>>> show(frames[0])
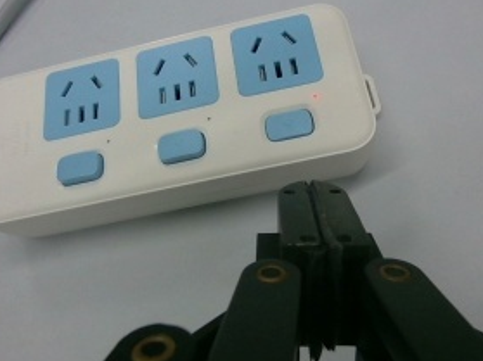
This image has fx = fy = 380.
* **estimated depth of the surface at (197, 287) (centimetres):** 16
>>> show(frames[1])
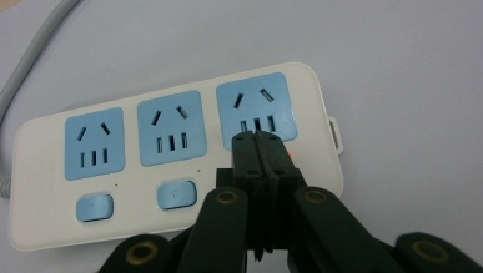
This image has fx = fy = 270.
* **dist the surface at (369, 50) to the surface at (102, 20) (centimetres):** 18
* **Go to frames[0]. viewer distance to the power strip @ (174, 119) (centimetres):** 15
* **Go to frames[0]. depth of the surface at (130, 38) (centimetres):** 21
